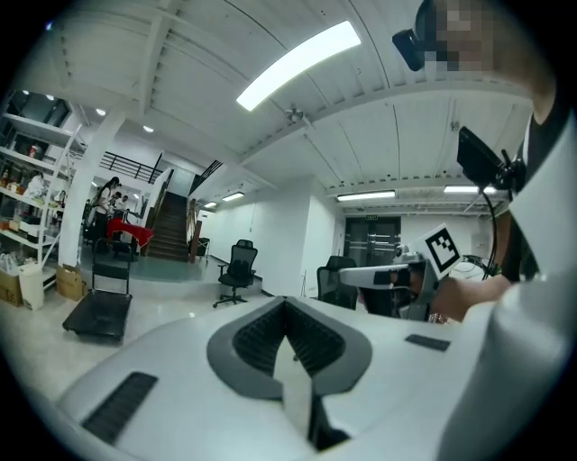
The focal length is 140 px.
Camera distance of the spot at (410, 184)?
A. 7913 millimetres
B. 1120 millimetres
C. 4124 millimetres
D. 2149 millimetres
D.
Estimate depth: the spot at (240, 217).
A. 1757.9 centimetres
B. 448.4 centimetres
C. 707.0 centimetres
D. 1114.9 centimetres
B.
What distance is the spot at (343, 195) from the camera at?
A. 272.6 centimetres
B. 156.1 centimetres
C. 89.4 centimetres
A.
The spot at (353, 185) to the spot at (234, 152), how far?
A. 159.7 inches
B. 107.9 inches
B.
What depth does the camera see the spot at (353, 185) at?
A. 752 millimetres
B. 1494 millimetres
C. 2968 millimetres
C.
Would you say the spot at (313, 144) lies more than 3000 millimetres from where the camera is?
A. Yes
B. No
B.
